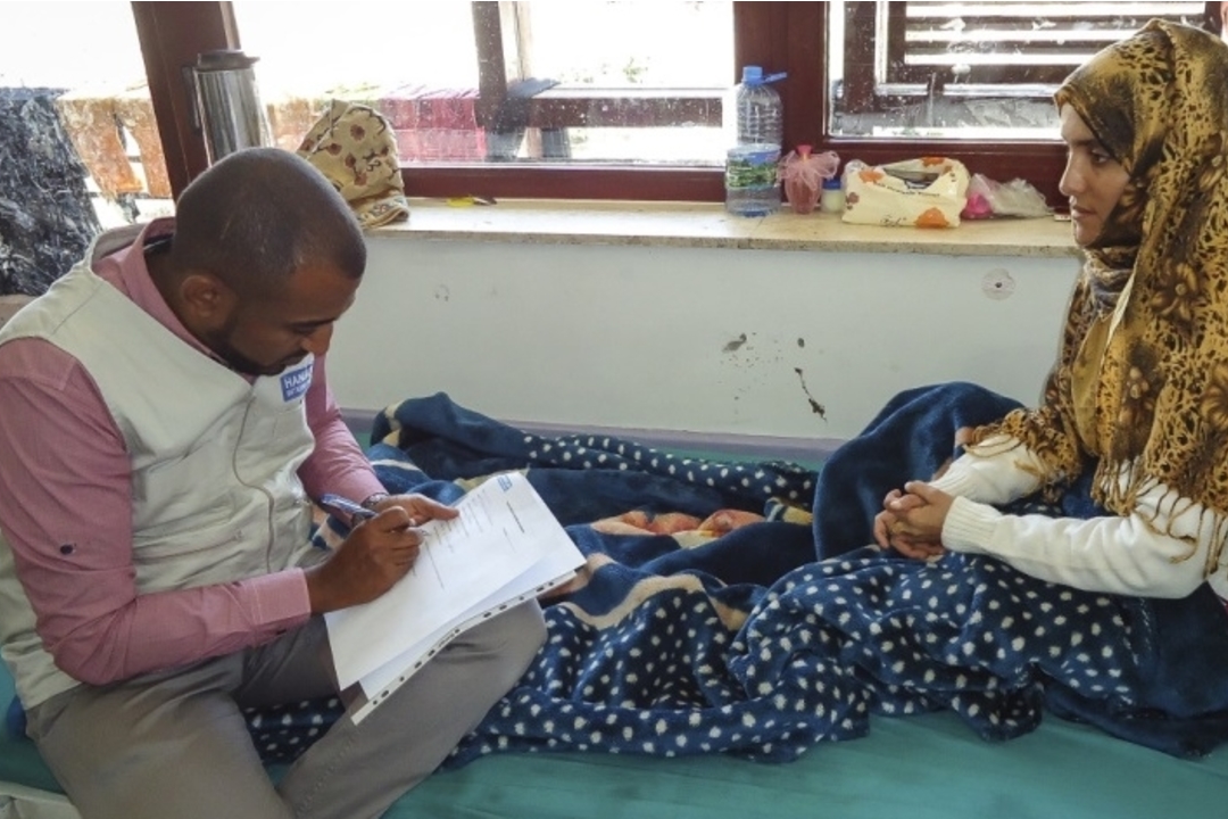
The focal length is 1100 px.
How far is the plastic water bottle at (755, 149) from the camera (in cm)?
210.7
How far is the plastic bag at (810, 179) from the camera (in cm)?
210.7
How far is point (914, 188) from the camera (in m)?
2.01
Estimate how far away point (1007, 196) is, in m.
2.04
